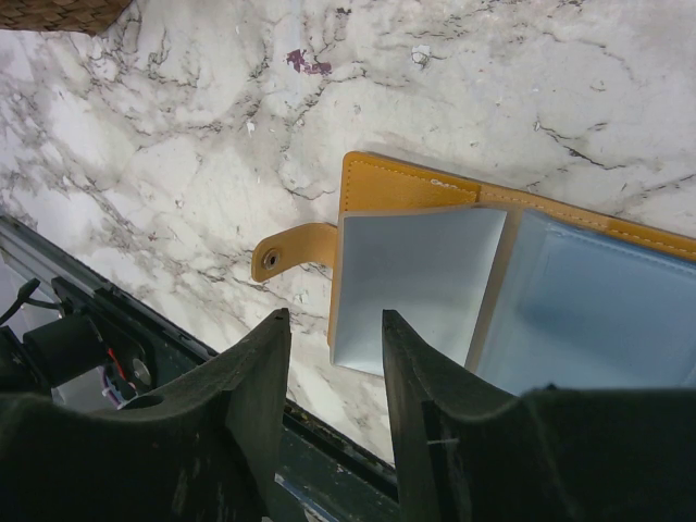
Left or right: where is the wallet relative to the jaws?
right

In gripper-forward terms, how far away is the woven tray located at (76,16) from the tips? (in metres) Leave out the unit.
0.192

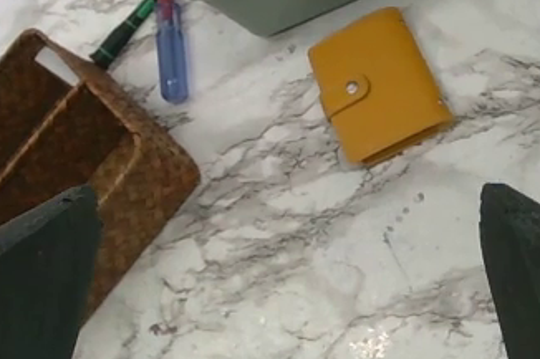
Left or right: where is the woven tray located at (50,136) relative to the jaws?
left

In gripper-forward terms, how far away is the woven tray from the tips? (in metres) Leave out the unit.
0.241

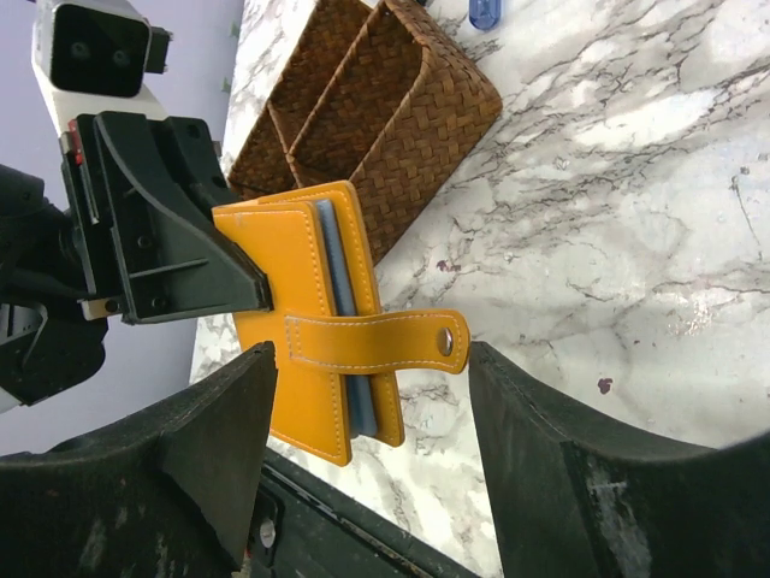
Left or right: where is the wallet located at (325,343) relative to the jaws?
left

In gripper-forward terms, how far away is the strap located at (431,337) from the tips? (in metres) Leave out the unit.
0.014

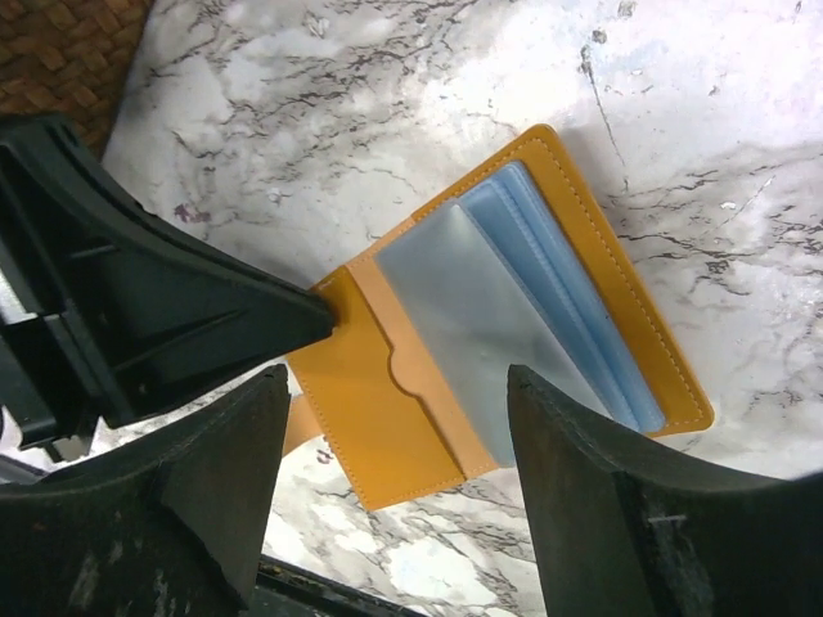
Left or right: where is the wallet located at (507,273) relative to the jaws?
right

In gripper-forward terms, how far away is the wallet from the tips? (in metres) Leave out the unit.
0.034

